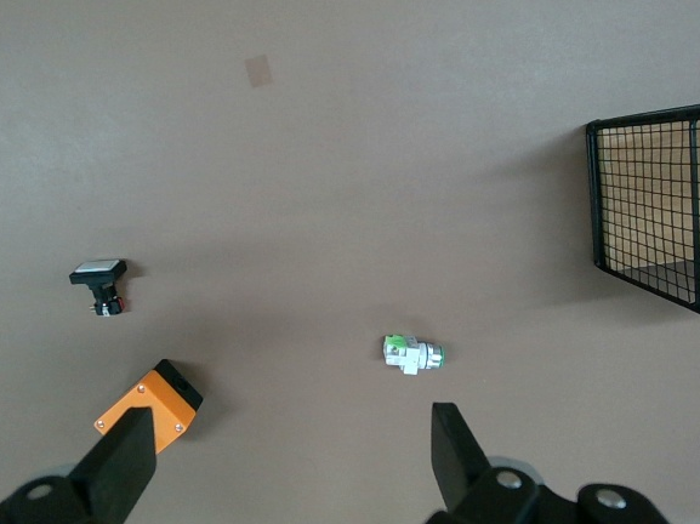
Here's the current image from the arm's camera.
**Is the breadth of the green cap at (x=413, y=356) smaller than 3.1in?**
Yes.

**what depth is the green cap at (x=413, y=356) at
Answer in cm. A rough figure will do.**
Roughly 50cm.

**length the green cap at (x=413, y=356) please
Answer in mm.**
About 69mm, I think.

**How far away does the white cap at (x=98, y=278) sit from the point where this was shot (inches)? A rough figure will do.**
Around 20in.

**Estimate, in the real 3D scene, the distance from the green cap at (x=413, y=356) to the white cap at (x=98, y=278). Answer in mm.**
It comes to 348mm.

